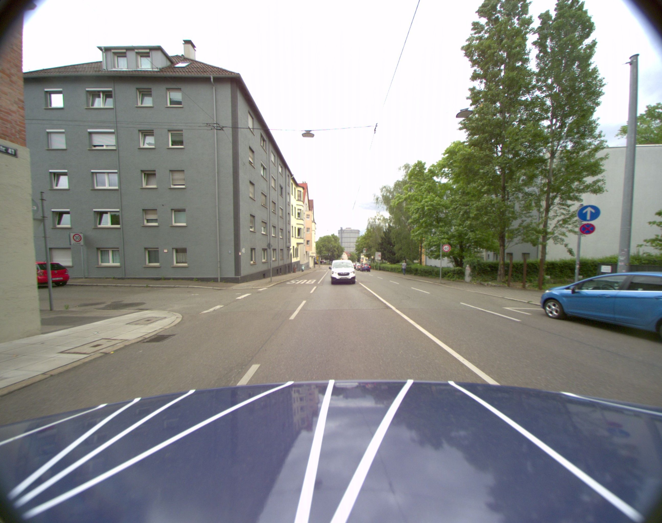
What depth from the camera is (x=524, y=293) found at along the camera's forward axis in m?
14.1

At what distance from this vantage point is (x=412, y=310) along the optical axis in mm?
8190

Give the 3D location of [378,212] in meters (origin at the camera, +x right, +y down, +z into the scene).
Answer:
(12.31, -13.68, 61.29)

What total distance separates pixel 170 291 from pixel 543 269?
2327 cm

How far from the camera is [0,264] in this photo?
455 centimetres

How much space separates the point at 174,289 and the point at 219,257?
3313 mm

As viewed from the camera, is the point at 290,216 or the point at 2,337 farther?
the point at 290,216

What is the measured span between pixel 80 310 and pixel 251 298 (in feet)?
20.1

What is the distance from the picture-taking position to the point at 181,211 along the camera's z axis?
628 inches

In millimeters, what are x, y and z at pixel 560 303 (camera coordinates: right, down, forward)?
(6501, 1115, 6634)

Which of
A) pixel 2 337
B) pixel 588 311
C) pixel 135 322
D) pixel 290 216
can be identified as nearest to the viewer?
pixel 2 337

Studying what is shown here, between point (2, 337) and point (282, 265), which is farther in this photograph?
point (282, 265)

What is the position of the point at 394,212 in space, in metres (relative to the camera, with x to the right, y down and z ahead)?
(10.05, -8.27, 37.22)

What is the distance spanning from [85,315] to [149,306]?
6.25ft

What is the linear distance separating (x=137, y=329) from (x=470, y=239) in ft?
83.7

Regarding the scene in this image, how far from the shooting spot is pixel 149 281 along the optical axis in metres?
15.8

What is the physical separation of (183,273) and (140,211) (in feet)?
16.6

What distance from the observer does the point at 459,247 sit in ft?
74.1

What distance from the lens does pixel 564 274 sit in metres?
18.4

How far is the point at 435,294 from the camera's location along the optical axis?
42.9 feet

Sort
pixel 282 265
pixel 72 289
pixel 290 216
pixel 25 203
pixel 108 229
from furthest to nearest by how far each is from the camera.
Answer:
pixel 290 216, pixel 282 265, pixel 108 229, pixel 72 289, pixel 25 203

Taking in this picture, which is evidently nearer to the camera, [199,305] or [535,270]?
[199,305]

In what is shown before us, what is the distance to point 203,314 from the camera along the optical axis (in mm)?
8197
